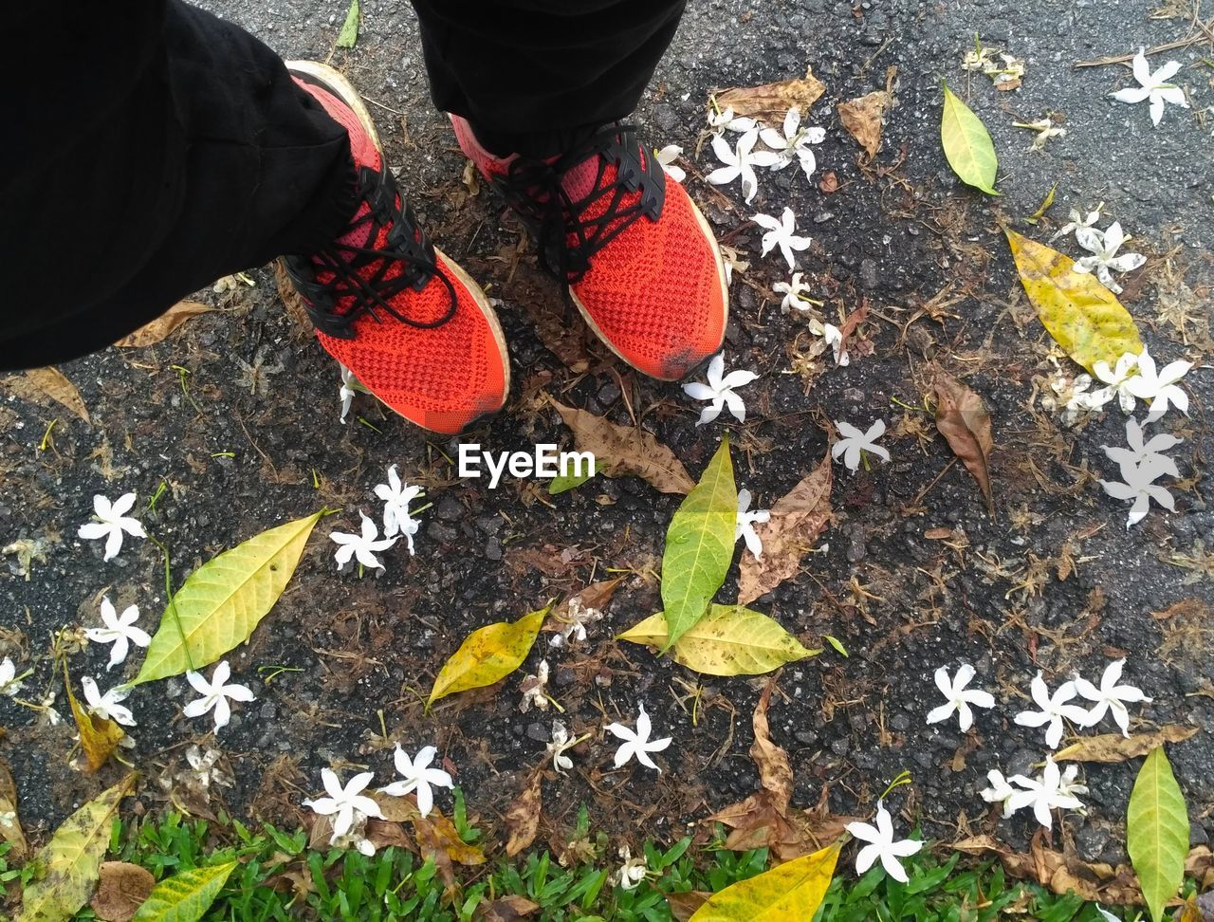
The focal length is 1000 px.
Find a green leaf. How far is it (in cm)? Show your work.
Position in the image: (698, 545)
Edges: (667, 650), (727, 436)
Span in pixels = √((727 − 667)² + (650 − 436)²) = 222 px
Actual span ≈ 15.9 cm
Depth = focal length × actual span / span in pixels = 1000 × 15.9 / 222 = 71.6 cm
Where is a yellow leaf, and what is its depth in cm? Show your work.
Position in the image: (724, 641)
Edges: (622, 635), (820, 652)
Span in pixels = √((820 − 622)² + (652 − 635)²) = 199 px
Actual span ≈ 14.2 cm
Depth = focal length × actual span / span in pixels = 1000 × 14.2 / 199 = 71.4 cm
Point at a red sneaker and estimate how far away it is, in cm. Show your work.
Position in the image: (395, 290)
Edges: (294, 61), (458, 429)
Span in pixels = √((458 − 294)² + (429 − 61)²) = 403 px
Actual span ≈ 28.2 cm
Depth = focal length × actual span / span in pixels = 1000 × 28.2 / 403 = 70.0 cm
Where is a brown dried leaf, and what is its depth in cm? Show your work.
Position in the image: (787, 535)
Edges: (742, 604), (829, 453)
Span in pixels = √((829 − 742)² + (604 − 453)²) = 174 px
Actual span ≈ 12.6 cm
Depth = focal length × actual span / span in pixels = 1000 × 12.6 / 174 = 72.4 cm
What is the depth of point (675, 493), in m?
0.73
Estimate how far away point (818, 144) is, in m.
0.78
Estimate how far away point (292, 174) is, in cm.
56.6
